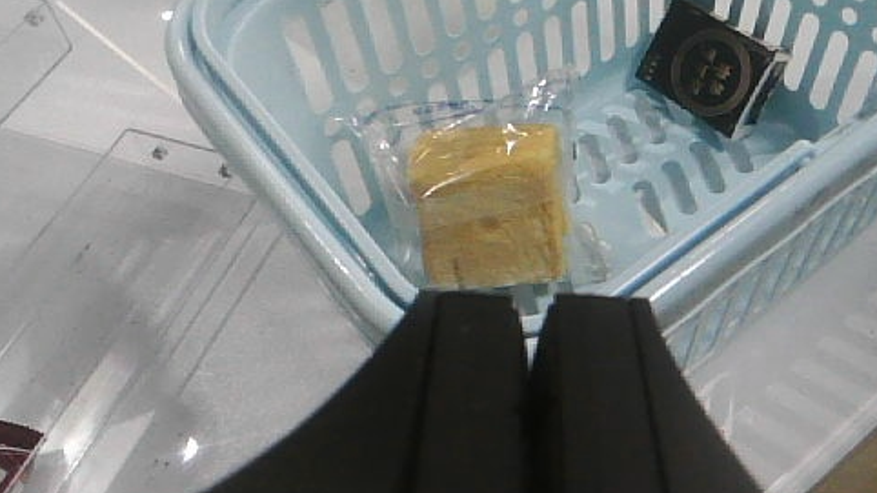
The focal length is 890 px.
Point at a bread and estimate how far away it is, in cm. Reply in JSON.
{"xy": [483, 182], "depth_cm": 41.2}
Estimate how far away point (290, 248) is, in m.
0.49
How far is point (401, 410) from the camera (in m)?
0.09
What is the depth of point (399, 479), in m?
0.08
